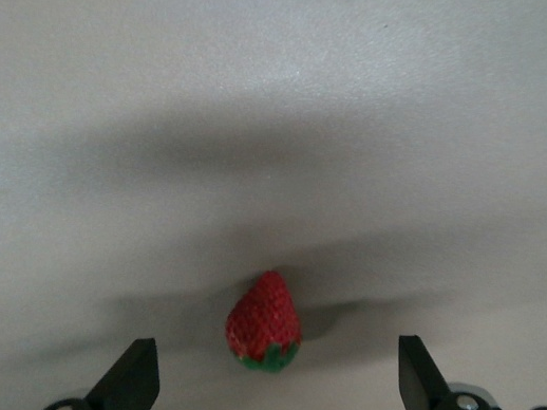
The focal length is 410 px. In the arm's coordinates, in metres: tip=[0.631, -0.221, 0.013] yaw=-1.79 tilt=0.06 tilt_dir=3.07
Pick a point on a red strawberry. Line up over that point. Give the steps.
Red strawberry: at (262, 324)
Spot straight below the gripper: (278, 343)
Offset right in the image ≈ -0.007 m
Offset up in the image ≈ 0.008 m
Image right, in the arm's axes = (cos(yaw), sin(yaw)) = (cos(-1.79), sin(-1.79)) = (-0.217, -0.976)
Image up, in the arm's axes = (-sin(yaw), cos(yaw)) = (0.976, -0.217)
Move = offset right × image right + offset up × image up = -0.007 × (-0.217, -0.976) + 0.008 × (0.976, -0.217) = (0.009, 0.005) m
Target = tip + move = (0.631, -0.221) + (0.009, 0.005) = (0.640, -0.216) m
Distance to move = √(0.009² + 0.005²) = 0.010 m
Lined up before the move (within 0.02 m)? 0.010 < 0.02, so yes
